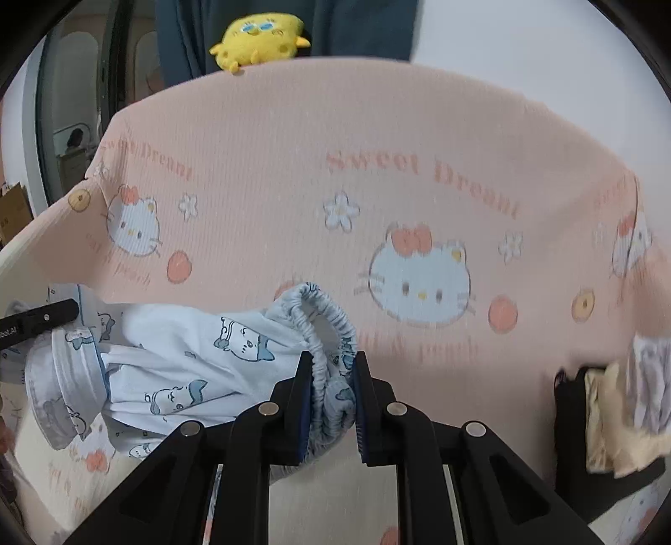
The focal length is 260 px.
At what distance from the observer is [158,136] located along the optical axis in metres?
0.397

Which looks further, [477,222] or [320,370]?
[477,222]

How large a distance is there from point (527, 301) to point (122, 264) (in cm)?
83.9

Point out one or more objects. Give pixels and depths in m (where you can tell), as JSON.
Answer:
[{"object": "yellow plush toy", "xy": [260, 35]}, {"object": "pink sheet", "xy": [419, 125], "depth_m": 0.358}]

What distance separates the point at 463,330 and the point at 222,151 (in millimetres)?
555

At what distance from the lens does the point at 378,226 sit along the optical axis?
0.403 meters

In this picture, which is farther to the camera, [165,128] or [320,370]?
[165,128]

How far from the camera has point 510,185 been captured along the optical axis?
0.369 metres

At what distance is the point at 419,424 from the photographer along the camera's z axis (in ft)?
0.228

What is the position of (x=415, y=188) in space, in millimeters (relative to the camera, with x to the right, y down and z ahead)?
(130, -156, 385)

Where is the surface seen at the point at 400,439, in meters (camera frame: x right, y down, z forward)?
(0.020, 0.048, 0.069)

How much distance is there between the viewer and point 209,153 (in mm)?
431

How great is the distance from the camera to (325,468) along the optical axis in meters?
0.252

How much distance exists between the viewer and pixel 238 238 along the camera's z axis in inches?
18.17

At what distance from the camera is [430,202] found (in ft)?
1.260

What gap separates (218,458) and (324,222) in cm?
39.6

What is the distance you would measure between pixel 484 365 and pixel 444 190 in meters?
0.289
